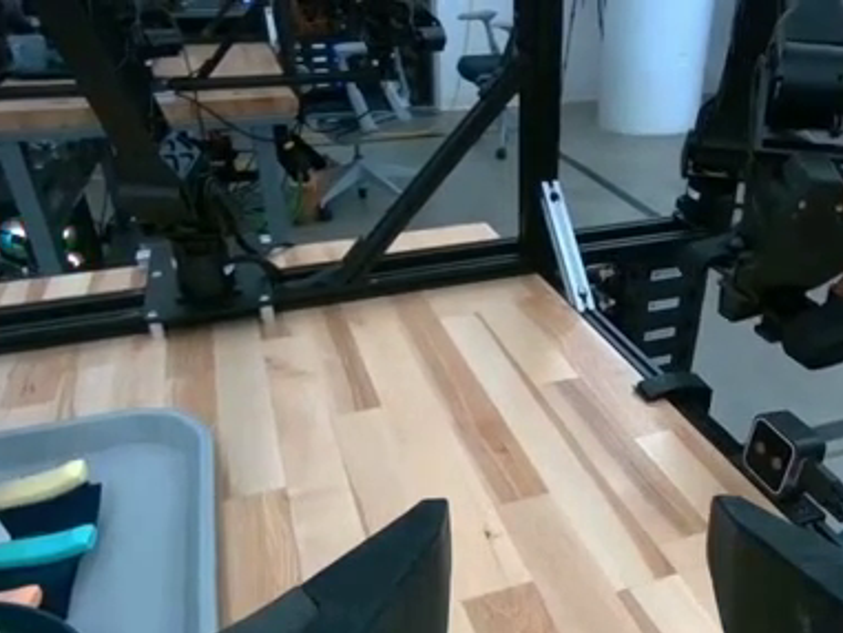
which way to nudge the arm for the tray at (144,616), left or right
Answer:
left
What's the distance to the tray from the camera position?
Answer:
41.7 cm
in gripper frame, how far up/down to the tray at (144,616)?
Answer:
down 20.3 cm
